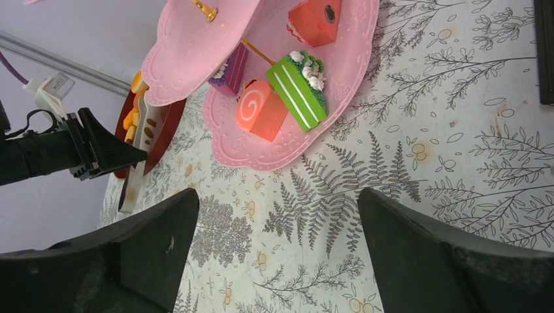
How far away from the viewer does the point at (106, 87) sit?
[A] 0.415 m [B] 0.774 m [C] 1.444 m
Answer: B
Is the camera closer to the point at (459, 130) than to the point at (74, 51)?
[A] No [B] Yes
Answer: B
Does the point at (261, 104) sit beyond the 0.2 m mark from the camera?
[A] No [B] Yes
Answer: B
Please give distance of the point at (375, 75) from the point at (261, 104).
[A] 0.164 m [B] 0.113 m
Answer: B
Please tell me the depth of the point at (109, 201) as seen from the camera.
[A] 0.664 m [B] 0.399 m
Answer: A
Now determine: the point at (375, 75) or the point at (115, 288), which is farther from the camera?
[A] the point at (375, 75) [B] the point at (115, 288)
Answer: A
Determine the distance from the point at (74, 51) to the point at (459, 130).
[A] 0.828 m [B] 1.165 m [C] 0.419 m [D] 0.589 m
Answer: A
